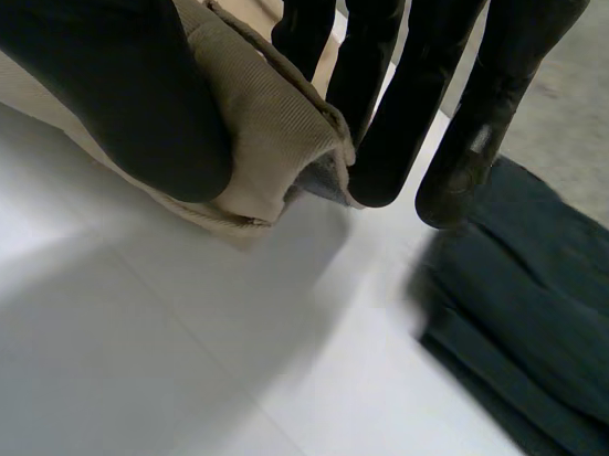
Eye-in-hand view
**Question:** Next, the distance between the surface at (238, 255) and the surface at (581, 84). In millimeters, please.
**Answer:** 530 millimeters

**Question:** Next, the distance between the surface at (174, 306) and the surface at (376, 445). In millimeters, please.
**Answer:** 100 millimeters

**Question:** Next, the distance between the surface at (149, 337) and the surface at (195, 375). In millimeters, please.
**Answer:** 21 millimeters

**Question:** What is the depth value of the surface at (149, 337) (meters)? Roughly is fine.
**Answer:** 0.15 meters

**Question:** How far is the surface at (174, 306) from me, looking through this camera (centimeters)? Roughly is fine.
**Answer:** 17 centimeters

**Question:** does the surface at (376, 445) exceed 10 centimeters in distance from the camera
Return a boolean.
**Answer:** true

